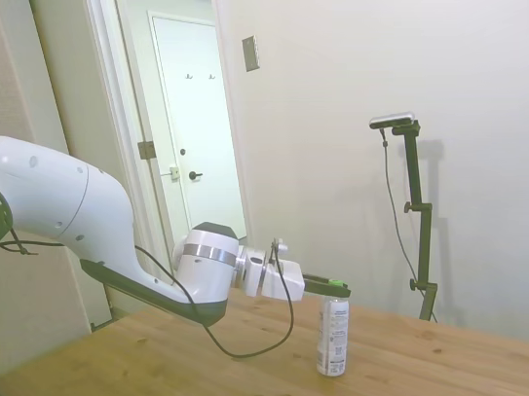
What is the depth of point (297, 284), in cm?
67.5
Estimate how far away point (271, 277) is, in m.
0.68
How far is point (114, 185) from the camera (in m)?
0.52
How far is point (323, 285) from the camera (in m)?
0.75
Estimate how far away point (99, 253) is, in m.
0.51
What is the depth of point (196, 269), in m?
0.64
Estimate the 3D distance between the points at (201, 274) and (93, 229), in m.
0.20
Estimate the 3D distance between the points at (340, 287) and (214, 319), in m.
0.26
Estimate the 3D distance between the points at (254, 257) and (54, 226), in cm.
35.7
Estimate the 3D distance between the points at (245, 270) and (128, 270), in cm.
24.6
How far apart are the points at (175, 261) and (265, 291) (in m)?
0.19
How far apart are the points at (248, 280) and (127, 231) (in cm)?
24.9
